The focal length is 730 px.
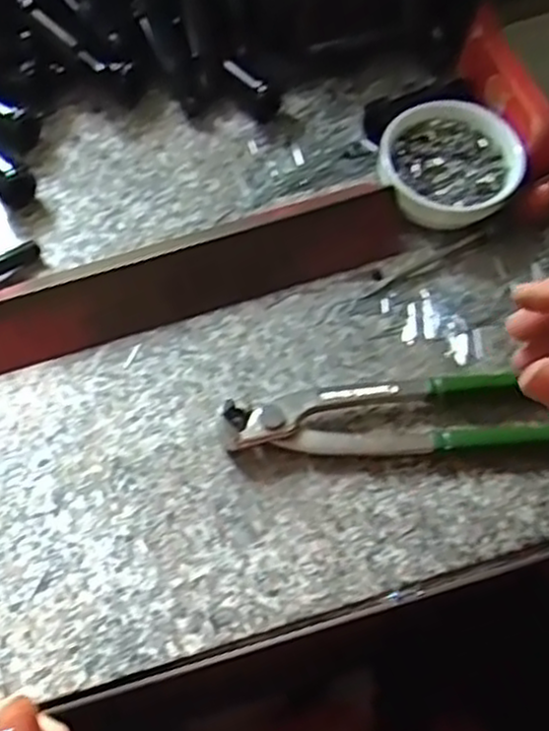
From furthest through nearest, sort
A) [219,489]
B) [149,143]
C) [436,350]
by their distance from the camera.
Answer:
[149,143] → [436,350] → [219,489]

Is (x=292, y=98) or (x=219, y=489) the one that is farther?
(x=292, y=98)

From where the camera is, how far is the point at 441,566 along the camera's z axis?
1.138ft

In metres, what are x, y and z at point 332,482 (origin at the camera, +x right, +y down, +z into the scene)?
(0.028, 0.059, 0.361)

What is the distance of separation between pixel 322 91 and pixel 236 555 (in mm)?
298

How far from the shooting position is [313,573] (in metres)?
0.34

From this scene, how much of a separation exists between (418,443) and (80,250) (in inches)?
8.36

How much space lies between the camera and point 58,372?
1.228 ft

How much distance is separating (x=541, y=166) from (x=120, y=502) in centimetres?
29.0

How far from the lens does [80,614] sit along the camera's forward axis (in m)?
0.32

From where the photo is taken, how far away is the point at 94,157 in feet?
1.47

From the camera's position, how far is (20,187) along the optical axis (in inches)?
16.30

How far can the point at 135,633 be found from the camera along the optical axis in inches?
12.38

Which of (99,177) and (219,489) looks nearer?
(219,489)

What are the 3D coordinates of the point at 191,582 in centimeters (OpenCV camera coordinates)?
(-3.9, 10.2, 32.9)

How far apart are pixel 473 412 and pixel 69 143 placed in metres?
0.28

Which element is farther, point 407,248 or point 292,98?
point 292,98

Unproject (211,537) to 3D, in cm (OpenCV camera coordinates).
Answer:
(-3.0, 8.3, 34.1)

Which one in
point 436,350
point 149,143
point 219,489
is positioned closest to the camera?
point 219,489

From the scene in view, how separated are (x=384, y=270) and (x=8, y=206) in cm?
21.5

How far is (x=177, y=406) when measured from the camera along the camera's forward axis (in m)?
0.37

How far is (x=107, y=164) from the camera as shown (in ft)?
1.47

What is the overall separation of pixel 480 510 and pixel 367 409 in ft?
0.24
